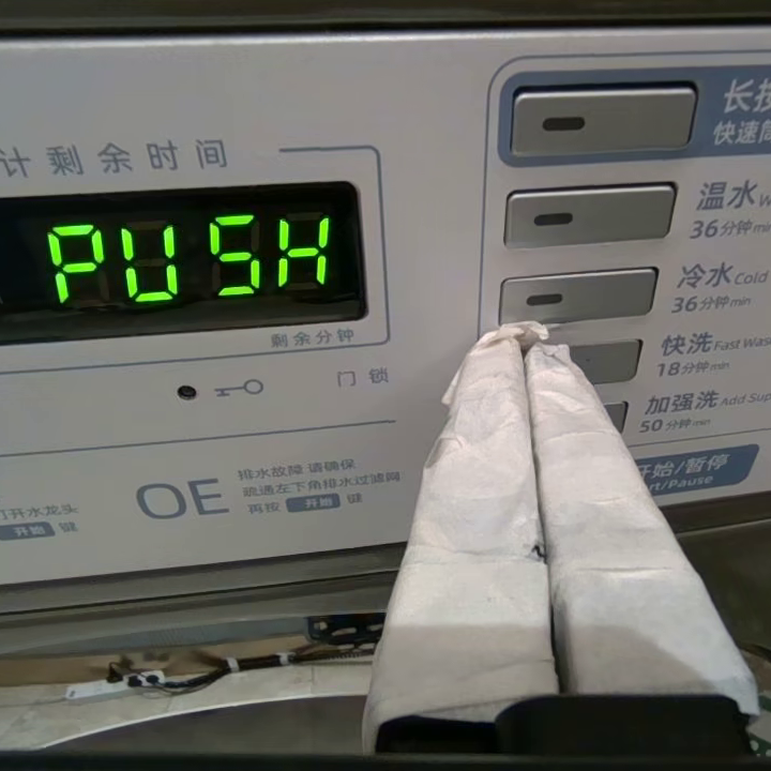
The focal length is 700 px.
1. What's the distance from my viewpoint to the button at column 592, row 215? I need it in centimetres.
10.5 centimetres from the camera.
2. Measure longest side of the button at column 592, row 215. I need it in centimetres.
Probably 2.5 centimetres.
